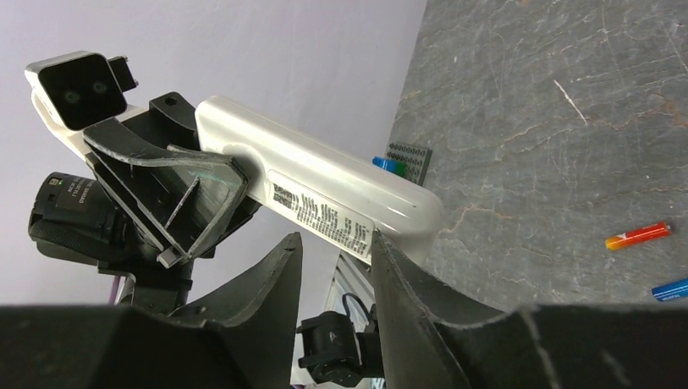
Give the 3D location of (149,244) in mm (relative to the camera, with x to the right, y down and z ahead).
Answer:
(-158, 41, 293)

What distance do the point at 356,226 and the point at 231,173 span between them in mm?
64

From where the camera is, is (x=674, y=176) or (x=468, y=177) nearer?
(x=674, y=176)

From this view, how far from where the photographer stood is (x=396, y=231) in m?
0.150

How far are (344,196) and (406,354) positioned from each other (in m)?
0.090

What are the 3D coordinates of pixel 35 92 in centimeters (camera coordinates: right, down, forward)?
(-19.7, -6.5, 22.9)

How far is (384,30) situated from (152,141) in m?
0.604

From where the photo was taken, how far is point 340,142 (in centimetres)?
75.5

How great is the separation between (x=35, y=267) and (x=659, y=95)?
35.48 inches

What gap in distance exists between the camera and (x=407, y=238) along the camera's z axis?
0.150 meters

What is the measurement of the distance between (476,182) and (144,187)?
0.380 meters

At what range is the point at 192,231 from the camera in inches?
8.50

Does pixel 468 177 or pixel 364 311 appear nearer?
pixel 468 177

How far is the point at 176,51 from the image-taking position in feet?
2.066

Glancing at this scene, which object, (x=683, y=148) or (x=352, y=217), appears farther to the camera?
(x=683, y=148)

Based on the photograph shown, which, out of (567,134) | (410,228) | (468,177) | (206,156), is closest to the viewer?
(410,228)

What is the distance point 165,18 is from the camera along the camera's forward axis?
0.613 metres

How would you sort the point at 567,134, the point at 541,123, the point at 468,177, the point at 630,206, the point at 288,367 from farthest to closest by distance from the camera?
1. the point at 468,177
2. the point at 541,123
3. the point at 567,134
4. the point at 630,206
5. the point at 288,367

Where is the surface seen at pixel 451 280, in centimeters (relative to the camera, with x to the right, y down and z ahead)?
(13.9, 11.1, 47.4)

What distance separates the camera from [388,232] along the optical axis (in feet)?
0.497

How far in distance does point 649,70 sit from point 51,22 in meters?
0.778

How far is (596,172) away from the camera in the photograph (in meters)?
0.324

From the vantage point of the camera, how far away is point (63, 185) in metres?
0.276
